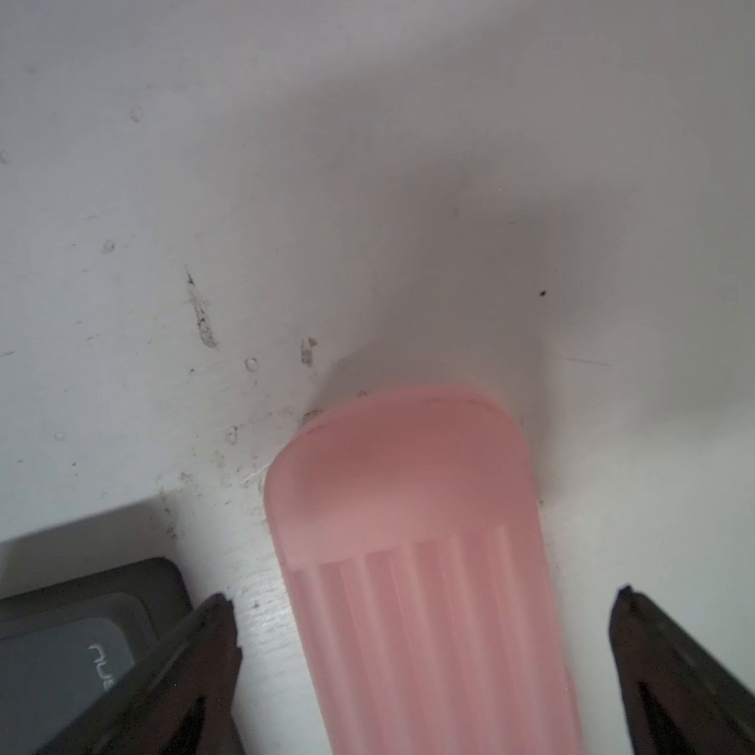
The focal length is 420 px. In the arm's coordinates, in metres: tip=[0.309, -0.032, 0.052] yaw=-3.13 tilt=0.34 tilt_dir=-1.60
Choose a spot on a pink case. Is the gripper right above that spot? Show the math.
Pink case: pixel (402, 501)
Where the gripper would land: (422, 555)
Gap right in the picture ≈ -0.006 m
Gap up in the picture ≈ 0.015 m
Picture right, in the arm's axes = (cos(yaw), sin(yaw)) = (cos(-3.13), sin(-3.13)) = (-1.000, -0.012)
Picture up, in the arm's axes = (-sin(yaw), cos(yaw)) = (0.012, -1.000)
Move = gap right × picture right + gap up × picture up = -0.006 × (-1.000, -0.012) + 0.015 × (0.012, -1.000) = (0.006, -0.015) m
Goal = tip + move = (0.309, -0.032) + (0.006, -0.015) = (0.315, -0.047) m
Length of the move = √(0.006² + (-0.015)²) = 0.016 m
Lined up (within 0.02 m)? 0.016 < 0.02, so yes
